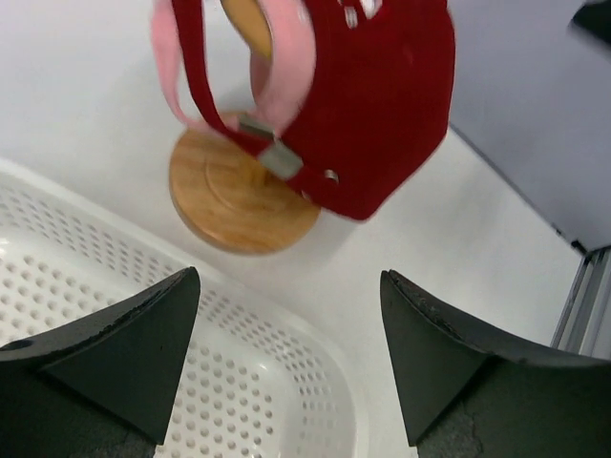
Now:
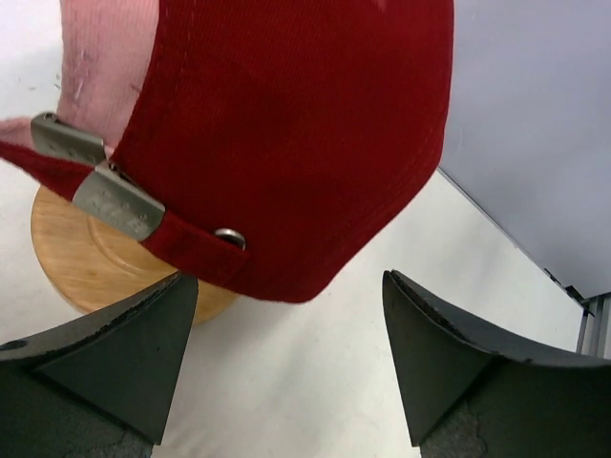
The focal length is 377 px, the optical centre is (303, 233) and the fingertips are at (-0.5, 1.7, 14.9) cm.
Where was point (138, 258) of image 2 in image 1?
[240, 202]
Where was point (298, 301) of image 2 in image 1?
[360, 219]
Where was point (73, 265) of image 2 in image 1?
[198, 207]
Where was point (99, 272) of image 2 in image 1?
[215, 212]
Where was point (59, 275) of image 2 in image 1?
[190, 213]
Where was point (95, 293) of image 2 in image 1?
[213, 225]
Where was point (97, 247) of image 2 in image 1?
[213, 195]
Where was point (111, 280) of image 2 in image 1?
[223, 216]
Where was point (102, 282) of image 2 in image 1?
[217, 218]
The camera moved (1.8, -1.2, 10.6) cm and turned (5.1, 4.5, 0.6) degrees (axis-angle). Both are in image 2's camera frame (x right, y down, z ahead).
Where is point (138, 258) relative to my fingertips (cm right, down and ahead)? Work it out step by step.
In image 1: (240, 202)
Lens distortion: small
Corrected for the turn = (240, 202) rotated by (-5.1, -4.5, -0.6) degrees = (209, 236)
Parallax in x = 209 − 138 = 71 px
Pixels from centre = 209 − 303 = -94 px
Depth = (focal length × move right − pixels from centre × move ahead) / parallax = (377 × 1.8 − (-94) × 10.6) / 71 = (678.6 − (-996.4)) / 71 = 1675 / 71 = 23.6 cm
Right of the camera = (x − centre x) × depth / focal length = (138 − 303) × 23.6 / 377 = -10.3 cm
Down from the camera = (y − centre y) × depth / focal length = (258 − 233) × 23.6 / 377 = 1.6 cm
From the fingertips = (right, down, depth) − fingertips = (-10.3, 1.6, 23.6) − (-0.5, 1.7, 14.9) = (-9.8, -0.1, 8.7) cm
Between the fingers? no
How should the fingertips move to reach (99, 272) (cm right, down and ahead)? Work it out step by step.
In image 1: (215, 212)
Lens distortion: small
Corrected for the turn = (215, 212) rotated by (-5.1, -4.5, -0.6) degrees = (183, 247)
Parallax in x = 183 − 99 = 84 px
Pixels from centre = 183 − 303 = -120 px
Depth = (focal length × move right − pixels from centre × move ahead) / parallax = (377 × 1.8 − (-120) × 10.6) / 84 = (678.6 − (-1272)) / 84 = 1950.6 / 84 = 23.2 cm
Right of the camera = (x − centre x) × depth / focal length = (99 − 303) × 23.2 / 377 = -12.6 cm
Down from the camera = (y − centre y) × depth / focal length = (272 − 233) × 23.2 / 377 = 2.4 cm
From the fingertips = (right, down, depth) − fingertips = (-12.6, 2.4, 23.2) − (-0.5, 1.7, 14.9) = (-12.1, 0.7, 8.3) cm
Between the fingers? no
